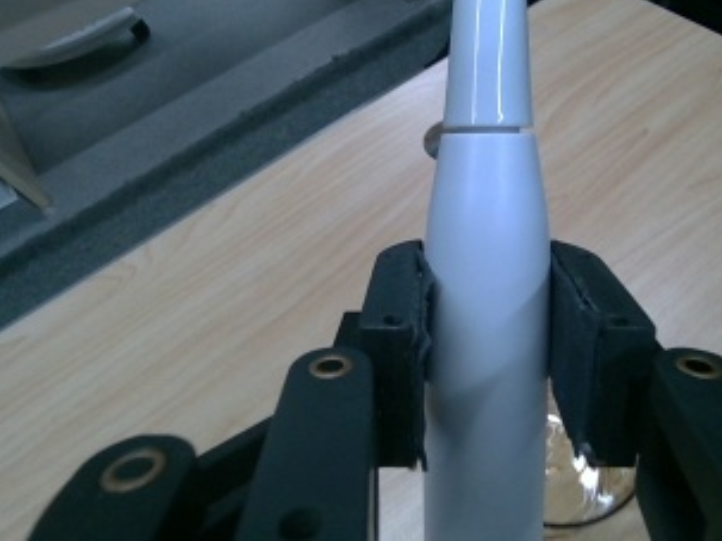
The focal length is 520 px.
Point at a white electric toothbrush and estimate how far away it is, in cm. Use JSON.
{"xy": [489, 237], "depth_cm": 8.9}
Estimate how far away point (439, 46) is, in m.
1.487
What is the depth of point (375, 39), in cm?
150.5
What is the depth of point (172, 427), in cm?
31.2
